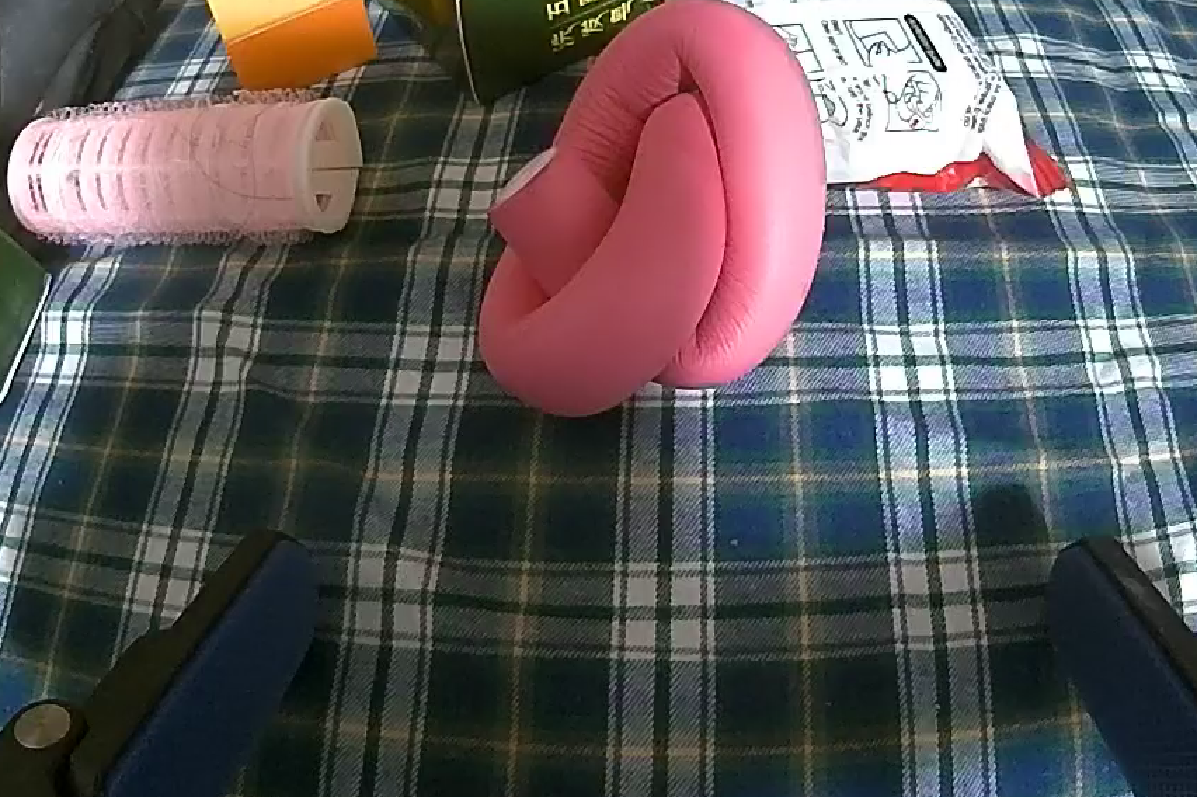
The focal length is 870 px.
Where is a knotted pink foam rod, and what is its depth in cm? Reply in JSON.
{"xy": [661, 208], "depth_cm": 11.4}
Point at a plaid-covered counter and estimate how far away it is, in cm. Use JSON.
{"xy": [957, 459], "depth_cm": 12.3}
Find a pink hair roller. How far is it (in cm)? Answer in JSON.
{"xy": [185, 166], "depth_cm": 12.9}
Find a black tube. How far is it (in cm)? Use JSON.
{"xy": [45, 25], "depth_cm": 14.3}
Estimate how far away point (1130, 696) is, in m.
0.080
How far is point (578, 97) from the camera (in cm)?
13.6
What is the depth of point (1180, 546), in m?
0.113
